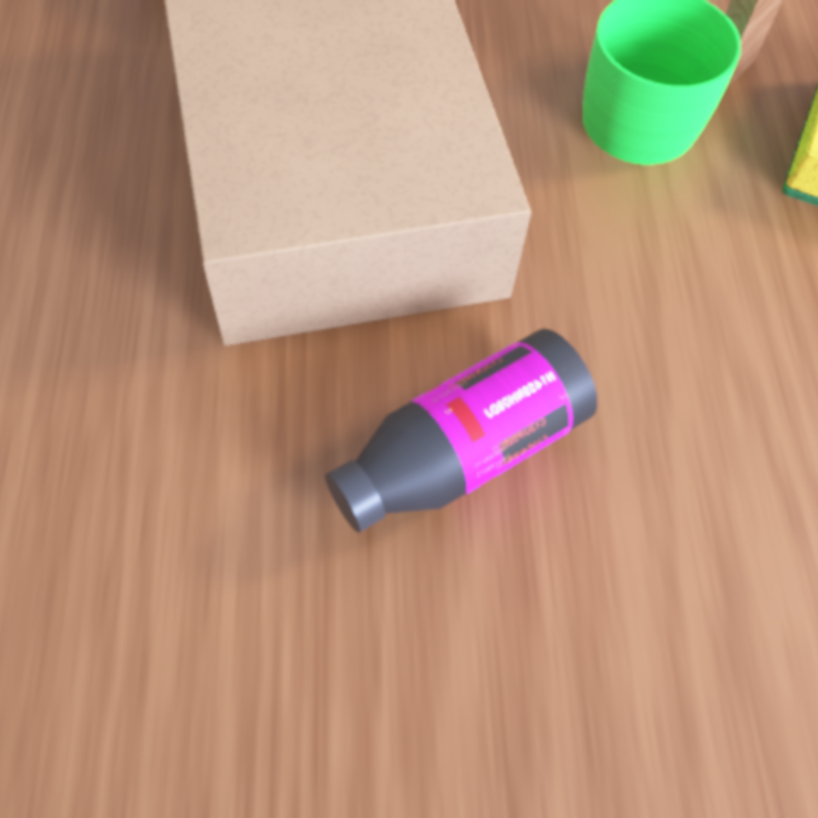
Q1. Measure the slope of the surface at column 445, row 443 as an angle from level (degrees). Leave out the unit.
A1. 20

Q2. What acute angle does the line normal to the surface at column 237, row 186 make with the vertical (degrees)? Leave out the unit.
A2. 0

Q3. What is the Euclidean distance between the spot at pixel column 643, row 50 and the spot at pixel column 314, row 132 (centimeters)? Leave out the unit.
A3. 22.8

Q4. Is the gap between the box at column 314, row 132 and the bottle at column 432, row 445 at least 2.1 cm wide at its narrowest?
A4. Yes.

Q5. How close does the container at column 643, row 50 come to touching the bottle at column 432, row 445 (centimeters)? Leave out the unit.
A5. 15.0

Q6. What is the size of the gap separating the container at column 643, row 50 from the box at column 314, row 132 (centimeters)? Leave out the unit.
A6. 7.2

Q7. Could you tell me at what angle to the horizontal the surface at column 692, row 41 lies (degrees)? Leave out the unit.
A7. 88

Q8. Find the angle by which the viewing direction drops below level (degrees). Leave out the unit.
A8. 62

